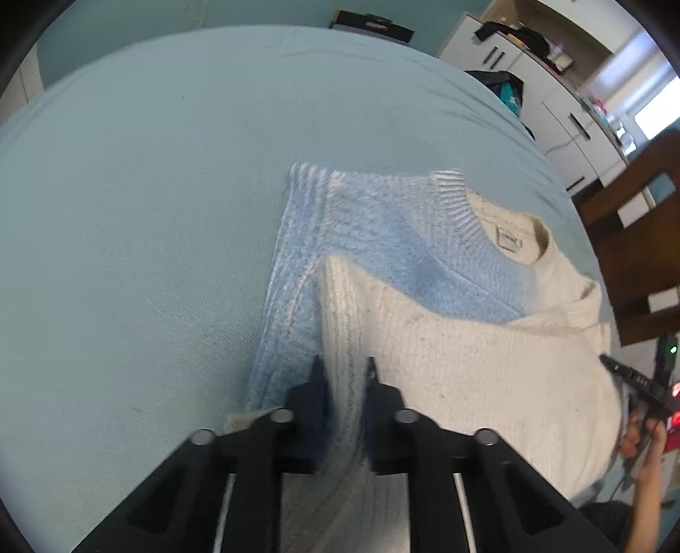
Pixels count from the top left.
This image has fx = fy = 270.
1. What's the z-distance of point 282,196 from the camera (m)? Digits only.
0.198
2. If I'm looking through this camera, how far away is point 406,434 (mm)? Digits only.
71
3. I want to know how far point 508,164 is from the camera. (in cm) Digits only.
34.7
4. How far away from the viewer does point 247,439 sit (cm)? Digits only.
6.6
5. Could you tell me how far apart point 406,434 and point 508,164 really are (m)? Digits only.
0.445
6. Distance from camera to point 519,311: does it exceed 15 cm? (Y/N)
Y
